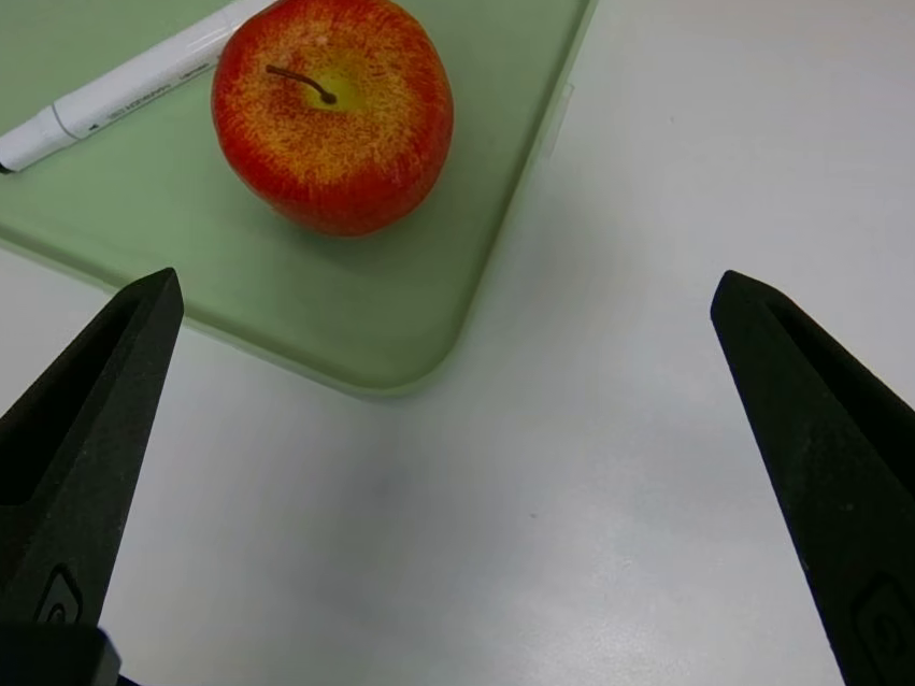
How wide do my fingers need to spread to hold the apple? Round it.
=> 0.07 m
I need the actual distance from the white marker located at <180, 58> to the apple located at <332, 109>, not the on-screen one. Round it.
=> 0.10 m
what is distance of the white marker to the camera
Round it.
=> 0.28 m
